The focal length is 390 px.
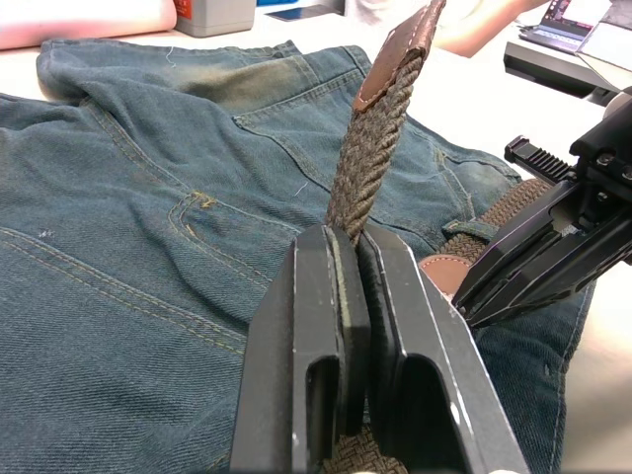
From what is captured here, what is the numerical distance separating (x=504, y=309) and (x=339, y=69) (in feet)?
1.072

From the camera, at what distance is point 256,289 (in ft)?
0.638

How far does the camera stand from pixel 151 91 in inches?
12.20

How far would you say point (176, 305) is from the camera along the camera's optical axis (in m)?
0.184

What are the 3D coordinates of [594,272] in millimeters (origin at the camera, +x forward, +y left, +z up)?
(148, -108, -15)

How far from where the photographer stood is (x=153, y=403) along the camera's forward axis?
0.148 m

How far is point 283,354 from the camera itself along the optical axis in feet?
0.189

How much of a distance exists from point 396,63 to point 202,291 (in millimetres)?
142

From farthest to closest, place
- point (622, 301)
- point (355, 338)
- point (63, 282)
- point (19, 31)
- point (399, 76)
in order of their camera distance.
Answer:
point (19, 31) → point (622, 301) → point (63, 282) → point (399, 76) → point (355, 338)

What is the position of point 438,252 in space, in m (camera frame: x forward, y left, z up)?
(0.247, -0.079, -0.012)

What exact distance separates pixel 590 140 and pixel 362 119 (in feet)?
0.356

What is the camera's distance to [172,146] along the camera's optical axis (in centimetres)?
27.9

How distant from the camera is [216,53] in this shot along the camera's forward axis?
0.424 meters

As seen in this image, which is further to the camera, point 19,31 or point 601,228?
point 19,31

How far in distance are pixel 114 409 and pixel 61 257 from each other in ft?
0.290

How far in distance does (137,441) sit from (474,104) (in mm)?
521

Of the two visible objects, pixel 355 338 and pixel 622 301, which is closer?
pixel 355 338

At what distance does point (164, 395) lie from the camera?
151mm

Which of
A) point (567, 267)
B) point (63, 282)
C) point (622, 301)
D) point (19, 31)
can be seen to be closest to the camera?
point (567, 267)

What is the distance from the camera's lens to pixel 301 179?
0.287 m

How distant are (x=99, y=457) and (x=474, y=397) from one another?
5.36 inches

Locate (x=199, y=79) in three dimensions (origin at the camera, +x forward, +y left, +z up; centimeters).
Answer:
(35.3, 10.4, 14.0)
